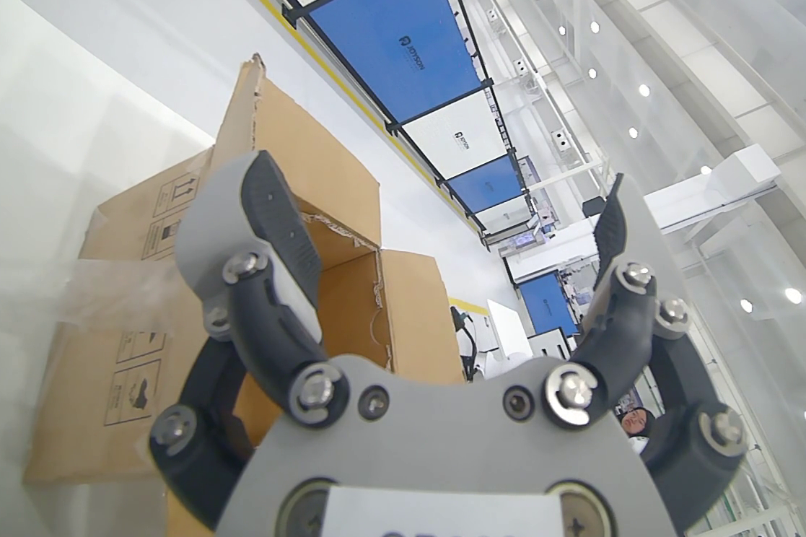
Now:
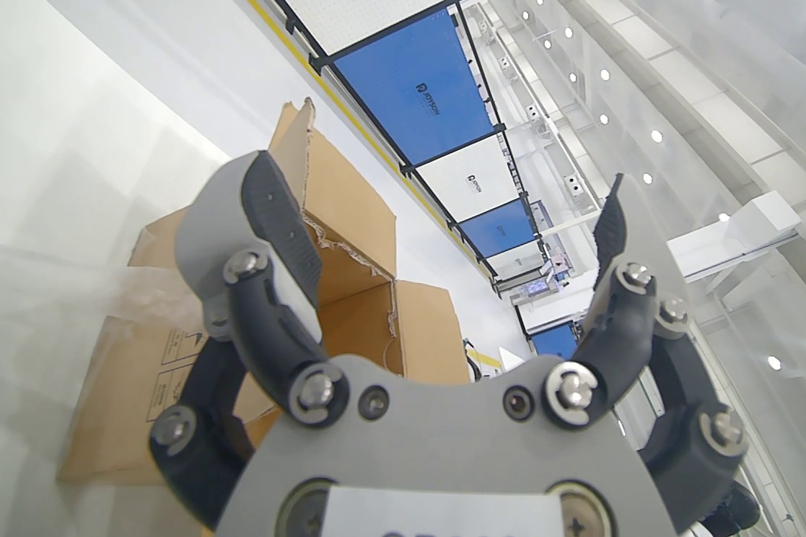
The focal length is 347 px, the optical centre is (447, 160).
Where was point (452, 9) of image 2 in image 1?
out of view
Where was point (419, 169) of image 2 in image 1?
[405, 126]
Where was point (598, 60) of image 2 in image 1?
[588, 12]
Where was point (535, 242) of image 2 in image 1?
[522, 197]
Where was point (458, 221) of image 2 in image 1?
[446, 178]
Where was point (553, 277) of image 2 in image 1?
[540, 230]
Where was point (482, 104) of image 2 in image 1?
[469, 58]
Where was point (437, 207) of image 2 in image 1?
[425, 164]
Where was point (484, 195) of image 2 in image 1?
[472, 152]
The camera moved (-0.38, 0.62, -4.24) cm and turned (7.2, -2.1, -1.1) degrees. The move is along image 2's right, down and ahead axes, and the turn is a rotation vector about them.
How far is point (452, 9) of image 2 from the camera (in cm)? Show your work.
In image 1: out of view, so can't triangulate
Depth by eye ~ 243.5 cm
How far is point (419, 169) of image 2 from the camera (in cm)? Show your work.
In image 1: (405, 126)
Lens distortion: small
Corrected for the turn = (405, 126) rotated by (-7.2, 2.1, 1.1) degrees = (418, 169)
Shift in x = 418 - 419 = -1 px, too small to triangulate
Depth by eye ~ 364.6 cm
